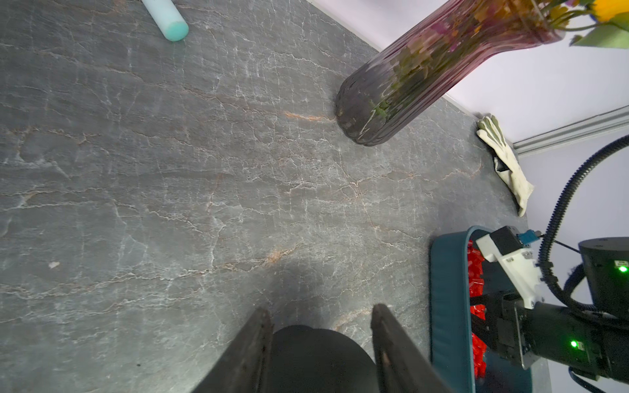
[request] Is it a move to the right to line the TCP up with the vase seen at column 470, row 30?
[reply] yes
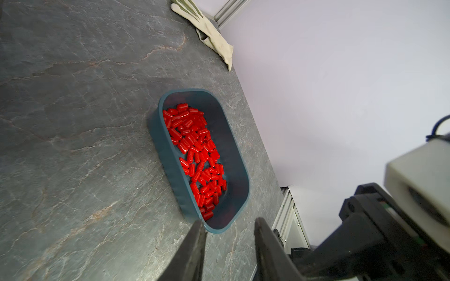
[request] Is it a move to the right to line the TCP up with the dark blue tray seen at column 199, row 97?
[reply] no
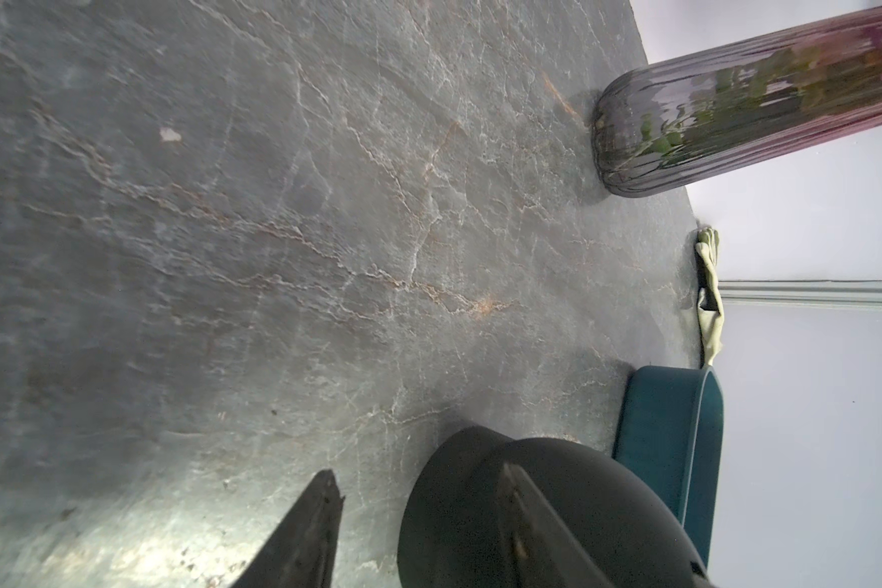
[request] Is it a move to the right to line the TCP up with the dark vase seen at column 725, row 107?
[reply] yes
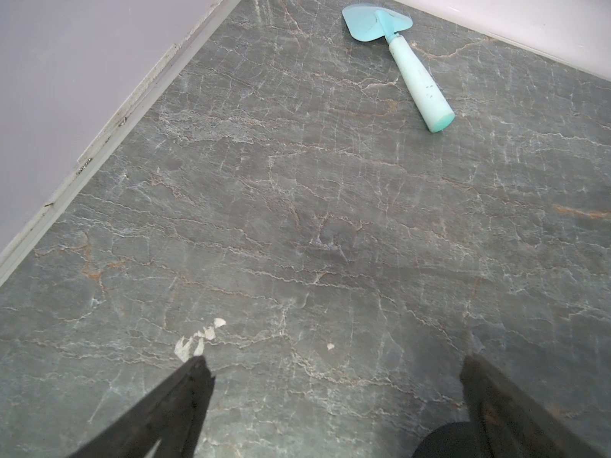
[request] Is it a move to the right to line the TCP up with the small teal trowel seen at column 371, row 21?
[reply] yes
